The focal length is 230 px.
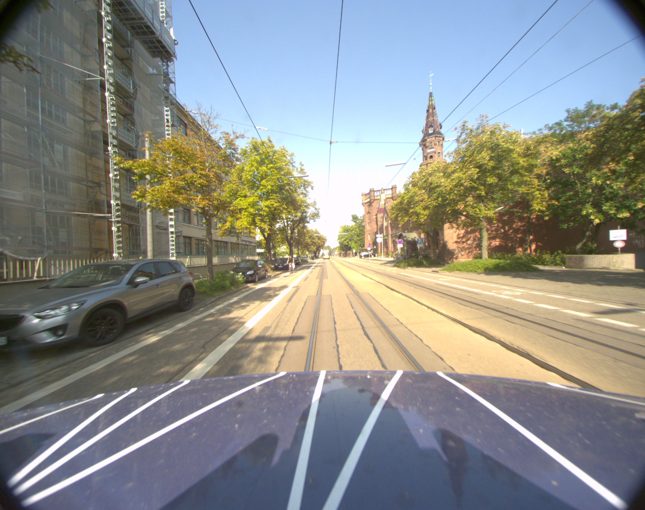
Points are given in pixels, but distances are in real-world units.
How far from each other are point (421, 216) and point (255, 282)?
17.9 meters

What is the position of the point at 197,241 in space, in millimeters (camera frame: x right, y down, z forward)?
(-18517, -2361, 33296)

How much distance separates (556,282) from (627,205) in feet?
27.6

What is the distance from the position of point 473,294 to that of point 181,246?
23.2 m

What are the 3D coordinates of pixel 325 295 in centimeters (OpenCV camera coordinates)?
(6, 153, 916)

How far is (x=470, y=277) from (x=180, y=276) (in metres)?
15.6

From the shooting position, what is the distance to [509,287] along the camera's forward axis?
1009cm

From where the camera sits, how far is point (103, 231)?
15563 mm

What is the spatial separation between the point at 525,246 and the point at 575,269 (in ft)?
26.3

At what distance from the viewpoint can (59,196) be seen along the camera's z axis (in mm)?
11671

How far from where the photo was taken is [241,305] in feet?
26.8

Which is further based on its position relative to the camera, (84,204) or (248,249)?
(248,249)

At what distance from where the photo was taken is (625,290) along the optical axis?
809 centimetres

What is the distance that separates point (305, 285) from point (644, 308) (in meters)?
11.5

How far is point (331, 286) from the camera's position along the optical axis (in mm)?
11974

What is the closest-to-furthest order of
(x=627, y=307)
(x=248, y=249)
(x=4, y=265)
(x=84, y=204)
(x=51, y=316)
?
1. (x=51, y=316)
2. (x=627, y=307)
3. (x=4, y=265)
4. (x=84, y=204)
5. (x=248, y=249)

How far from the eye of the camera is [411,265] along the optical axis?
23.6 meters

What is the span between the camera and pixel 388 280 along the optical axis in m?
13.2

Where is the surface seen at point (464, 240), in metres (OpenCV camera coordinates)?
(16.70, -1.96, 26.92)

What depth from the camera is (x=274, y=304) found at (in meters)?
7.98

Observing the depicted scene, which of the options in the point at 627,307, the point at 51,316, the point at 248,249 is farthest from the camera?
the point at 248,249

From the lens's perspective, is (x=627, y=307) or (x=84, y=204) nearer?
(x=627, y=307)

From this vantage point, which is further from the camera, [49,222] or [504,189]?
[504,189]
